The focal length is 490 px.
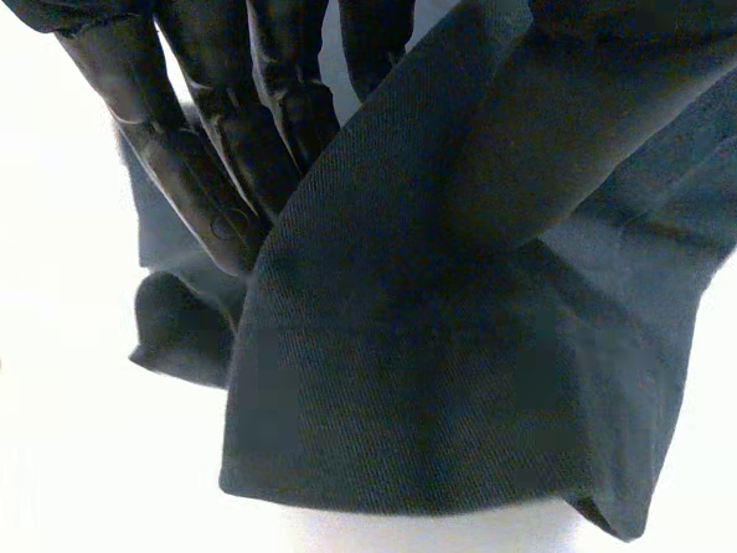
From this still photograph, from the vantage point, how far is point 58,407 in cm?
23.3

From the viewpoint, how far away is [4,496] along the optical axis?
20.2cm

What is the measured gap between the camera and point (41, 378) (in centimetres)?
24.7

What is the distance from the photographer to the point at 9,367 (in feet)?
0.83
